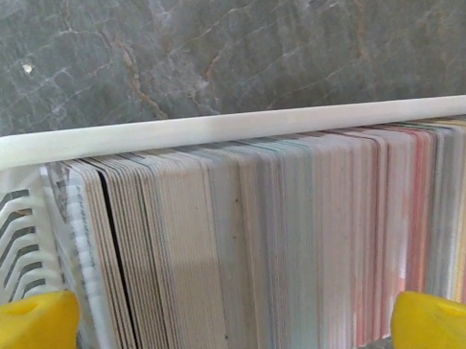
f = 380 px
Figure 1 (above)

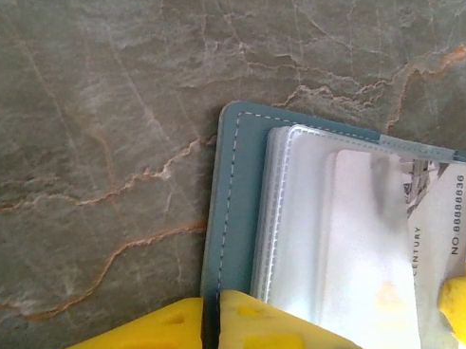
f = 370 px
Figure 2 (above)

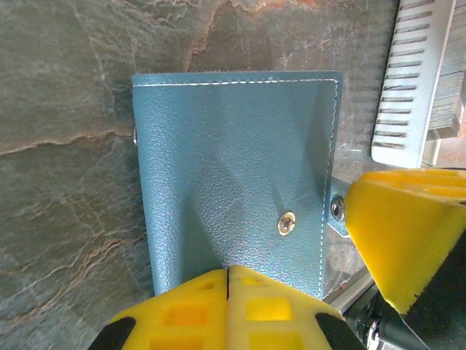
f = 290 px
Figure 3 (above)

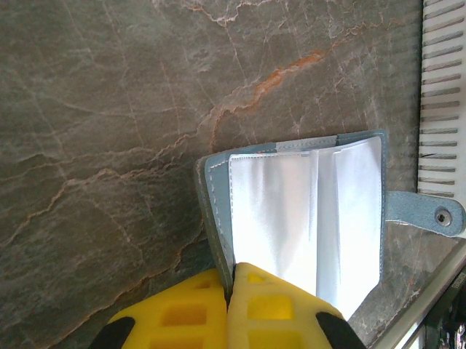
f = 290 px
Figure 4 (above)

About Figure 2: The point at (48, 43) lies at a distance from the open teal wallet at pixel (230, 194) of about 5.2 centimeters.
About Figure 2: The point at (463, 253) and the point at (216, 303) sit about 8.7 centimeters from each other.
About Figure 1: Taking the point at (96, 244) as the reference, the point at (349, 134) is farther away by 3.7 centimeters.
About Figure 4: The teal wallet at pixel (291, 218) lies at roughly 12.3 centimeters from the camera.
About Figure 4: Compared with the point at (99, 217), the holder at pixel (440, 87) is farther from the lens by 13.4 centimeters.
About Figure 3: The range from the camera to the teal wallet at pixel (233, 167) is 8.9 centimeters.
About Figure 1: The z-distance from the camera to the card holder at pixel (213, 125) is 11.7 centimeters.
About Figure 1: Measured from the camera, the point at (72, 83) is 13.6 centimeters away.
